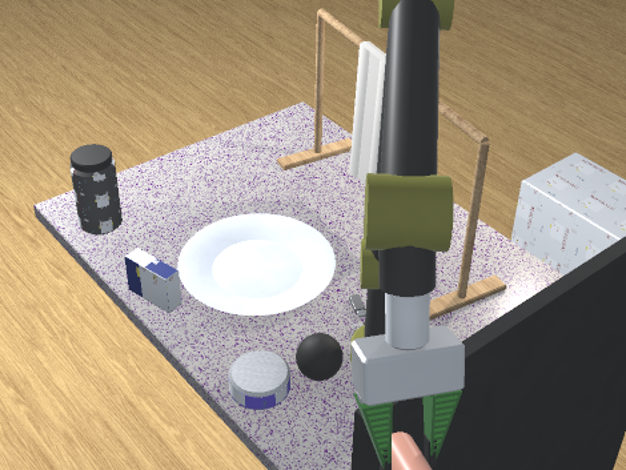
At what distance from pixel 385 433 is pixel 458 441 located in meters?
0.269

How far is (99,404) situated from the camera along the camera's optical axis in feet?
7.791

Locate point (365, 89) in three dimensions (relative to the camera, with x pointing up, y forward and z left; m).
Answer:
(0.237, 1.495, -0.086)

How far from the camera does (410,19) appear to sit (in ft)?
2.951

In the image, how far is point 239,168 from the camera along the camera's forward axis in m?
1.728

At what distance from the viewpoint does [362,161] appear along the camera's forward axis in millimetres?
1572

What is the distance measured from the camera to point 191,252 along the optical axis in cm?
151.3

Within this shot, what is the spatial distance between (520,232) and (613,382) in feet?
4.600

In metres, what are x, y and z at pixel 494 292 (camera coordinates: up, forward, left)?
(-0.091, 1.461, -0.290)

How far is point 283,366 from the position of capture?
1.293m

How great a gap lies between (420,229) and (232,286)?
720mm

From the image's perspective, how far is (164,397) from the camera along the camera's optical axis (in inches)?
94.24

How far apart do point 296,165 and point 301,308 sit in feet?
1.254

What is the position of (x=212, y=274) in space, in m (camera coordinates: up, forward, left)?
(-0.063, 1.487, 0.160)

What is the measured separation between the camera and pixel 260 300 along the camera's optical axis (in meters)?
1.440

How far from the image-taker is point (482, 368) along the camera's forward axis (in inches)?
41.58
